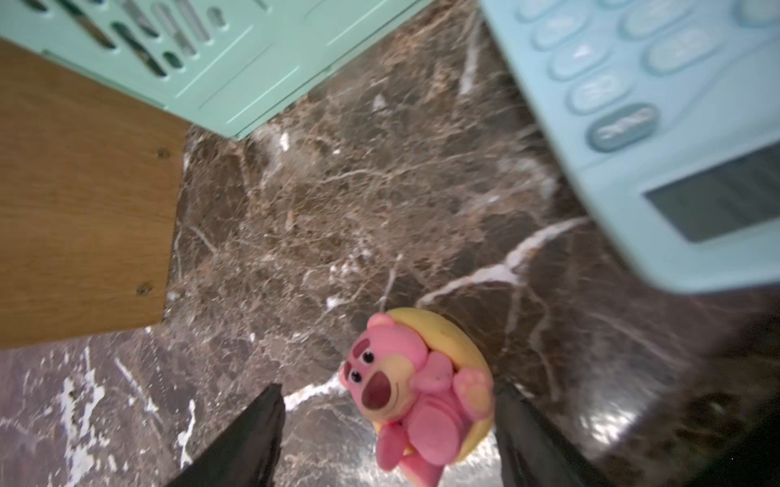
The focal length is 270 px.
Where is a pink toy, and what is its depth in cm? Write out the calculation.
Position in the image: (412, 394)
Opposite edges: (341, 365), (464, 438)
Span in pixels = sqrt((464 - 341)^2 + (438 - 365)^2) = 143 px
Physical span: about 4.9 cm
Distance = focal length * physical span / span in pixels = 270 * 4.9 / 143 = 9.3 cm
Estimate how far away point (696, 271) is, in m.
0.064
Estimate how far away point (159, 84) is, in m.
0.137
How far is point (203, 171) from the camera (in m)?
0.208
